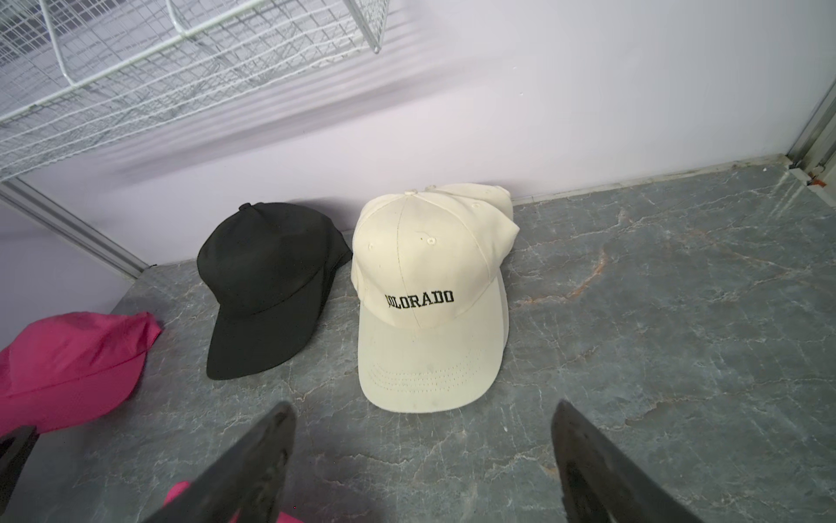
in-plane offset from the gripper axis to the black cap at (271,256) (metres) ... 0.191 to the left, then 0.080 down
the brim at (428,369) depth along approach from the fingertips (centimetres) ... 15.8
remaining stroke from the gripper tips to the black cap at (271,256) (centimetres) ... 26.7
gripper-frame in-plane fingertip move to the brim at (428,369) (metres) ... 0.007 to the right, then 0.145 down
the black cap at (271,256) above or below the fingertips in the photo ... above
